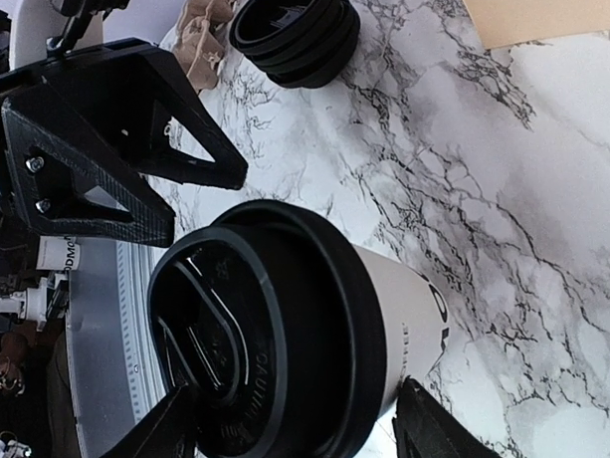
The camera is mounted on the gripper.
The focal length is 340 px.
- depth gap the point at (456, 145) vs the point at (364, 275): 9.0 cm
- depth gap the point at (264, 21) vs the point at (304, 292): 15.4 cm
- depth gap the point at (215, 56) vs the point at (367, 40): 13.0 cm
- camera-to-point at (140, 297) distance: 40.0 cm
